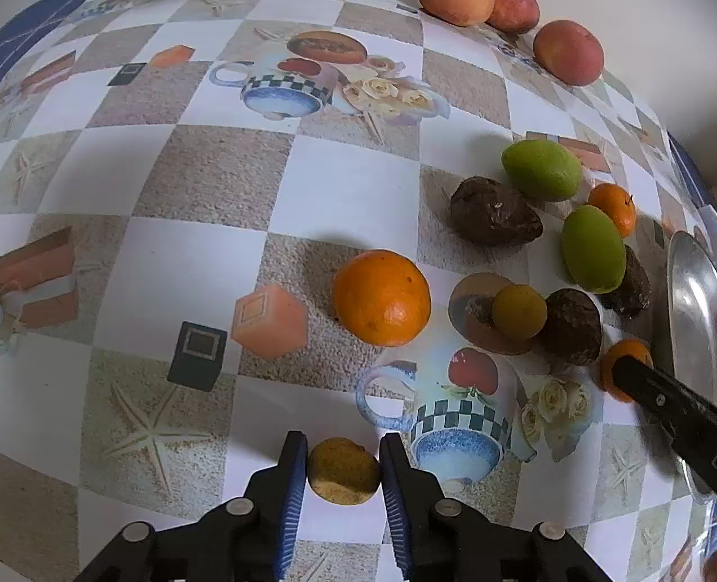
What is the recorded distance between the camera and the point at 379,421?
0.128 m

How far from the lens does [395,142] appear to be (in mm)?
178

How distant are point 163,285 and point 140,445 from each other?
6.5cm

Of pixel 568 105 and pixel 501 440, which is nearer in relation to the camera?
pixel 501 440

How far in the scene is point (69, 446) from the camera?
96 mm

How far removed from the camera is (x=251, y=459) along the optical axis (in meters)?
0.113

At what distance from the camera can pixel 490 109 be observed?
0.679ft

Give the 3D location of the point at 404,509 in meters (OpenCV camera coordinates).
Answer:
(0.012, 0.051, 0.070)

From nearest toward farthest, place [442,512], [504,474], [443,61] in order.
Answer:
[442,512], [504,474], [443,61]

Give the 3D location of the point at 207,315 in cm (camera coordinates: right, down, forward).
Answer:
(-5.9, 0.8, 12.7)

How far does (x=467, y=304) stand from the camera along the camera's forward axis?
0.155 metres

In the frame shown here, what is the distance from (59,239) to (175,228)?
6.6cm

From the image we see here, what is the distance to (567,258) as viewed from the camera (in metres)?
0.170

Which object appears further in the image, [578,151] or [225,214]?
[578,151]

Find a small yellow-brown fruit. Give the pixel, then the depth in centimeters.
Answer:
(343, 471), 10.2 centimeters

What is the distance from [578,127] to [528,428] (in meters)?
0.251

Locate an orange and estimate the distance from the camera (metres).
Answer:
(383, 299), 0.114 metres

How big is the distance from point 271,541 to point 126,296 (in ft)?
0.374

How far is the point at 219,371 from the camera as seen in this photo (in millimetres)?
121
